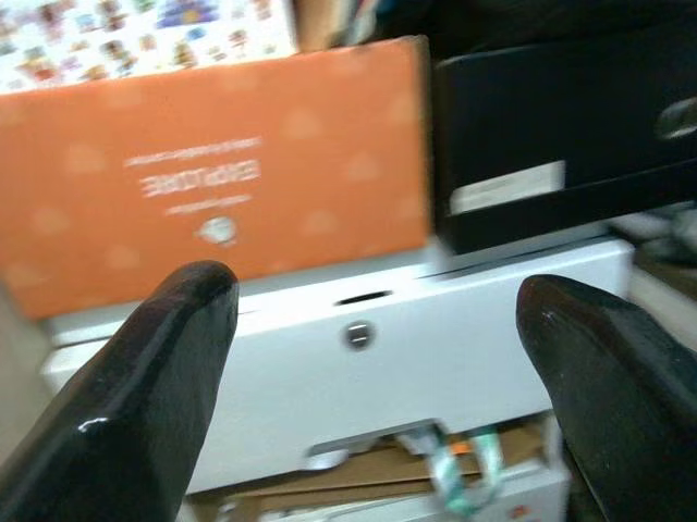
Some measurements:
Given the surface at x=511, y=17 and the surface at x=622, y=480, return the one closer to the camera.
the surface at x=622, y=480
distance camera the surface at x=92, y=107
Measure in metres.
approx. 0.249 m
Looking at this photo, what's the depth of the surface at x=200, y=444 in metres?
approx. 0.080 m
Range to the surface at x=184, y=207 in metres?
approx. 0.279 m
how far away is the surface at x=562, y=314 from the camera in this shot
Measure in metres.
approx. 0.082 m
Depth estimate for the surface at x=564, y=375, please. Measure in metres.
approx. 0.081 m
